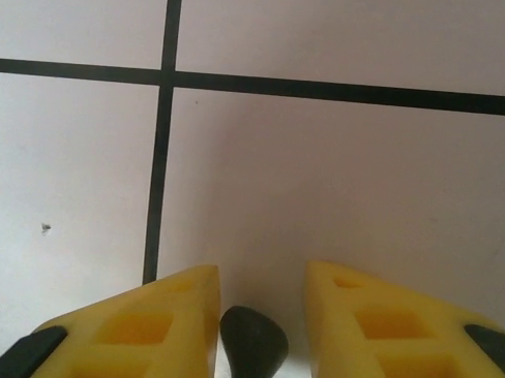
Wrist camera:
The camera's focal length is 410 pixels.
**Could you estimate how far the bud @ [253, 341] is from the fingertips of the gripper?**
Around 1.2 cm.

